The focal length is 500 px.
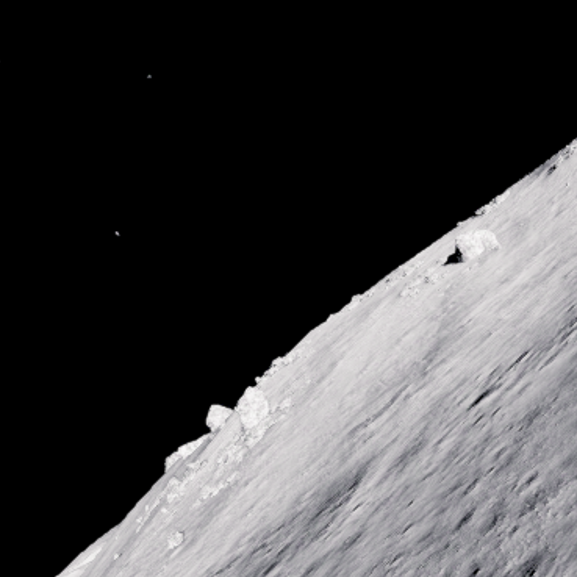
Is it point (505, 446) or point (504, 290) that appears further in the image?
point (504, 290)

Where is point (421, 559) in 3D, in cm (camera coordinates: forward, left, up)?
(1048, -301, -613)

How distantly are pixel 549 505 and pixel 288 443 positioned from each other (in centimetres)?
2655

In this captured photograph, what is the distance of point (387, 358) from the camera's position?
112ft

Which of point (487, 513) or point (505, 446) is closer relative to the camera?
point (487, 513)

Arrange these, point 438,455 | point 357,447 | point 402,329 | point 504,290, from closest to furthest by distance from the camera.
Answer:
point 438,455, point 357,447, point 504,290, point 402,329

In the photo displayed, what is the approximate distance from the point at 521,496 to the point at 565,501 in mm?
1346

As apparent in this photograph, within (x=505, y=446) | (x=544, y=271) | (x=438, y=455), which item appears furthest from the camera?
(x=544, y=271)

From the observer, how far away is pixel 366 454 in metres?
21.9

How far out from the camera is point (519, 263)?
31397 mm

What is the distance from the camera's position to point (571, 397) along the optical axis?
1185 cm

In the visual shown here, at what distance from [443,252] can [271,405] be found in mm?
22679

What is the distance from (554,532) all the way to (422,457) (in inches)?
340

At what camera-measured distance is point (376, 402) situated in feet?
92.1

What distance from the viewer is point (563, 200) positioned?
122 ft

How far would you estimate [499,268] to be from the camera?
33863mm

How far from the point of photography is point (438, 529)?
11.1 metres

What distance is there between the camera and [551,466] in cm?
976

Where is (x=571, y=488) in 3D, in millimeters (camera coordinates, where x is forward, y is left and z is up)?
(8561, -5304, -3763)

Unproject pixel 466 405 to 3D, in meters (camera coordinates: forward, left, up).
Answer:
(17.57, -6.62, -4.39)

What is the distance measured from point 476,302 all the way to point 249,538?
1937 centimetres

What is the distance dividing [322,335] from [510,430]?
39.9 meters

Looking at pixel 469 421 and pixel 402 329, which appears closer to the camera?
pixel 469 421
